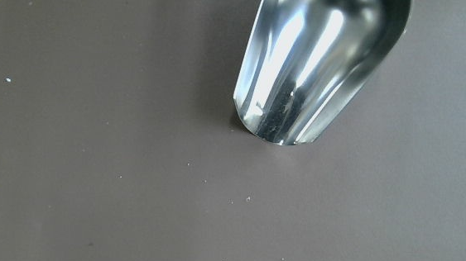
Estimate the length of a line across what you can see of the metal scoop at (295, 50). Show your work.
Physical size ≈ 8.8 cm
Edges: (251, 37), (370, 73)
Size in the image = √((370 - 251)² + (73 - 37)²) = 124 px
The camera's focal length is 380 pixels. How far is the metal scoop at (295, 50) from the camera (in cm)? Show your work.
Distance = focal length × physical size / size in the image = 380 × 8.8 / 124 = 27.0 cm
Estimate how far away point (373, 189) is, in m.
0.30
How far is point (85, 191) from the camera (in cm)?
30.4
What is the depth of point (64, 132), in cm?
30.5
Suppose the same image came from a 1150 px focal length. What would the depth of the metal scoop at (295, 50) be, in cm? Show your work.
Distance = focal length × physical size / size in the image = 1150 × 8.8 / 124 = 81.6 cm
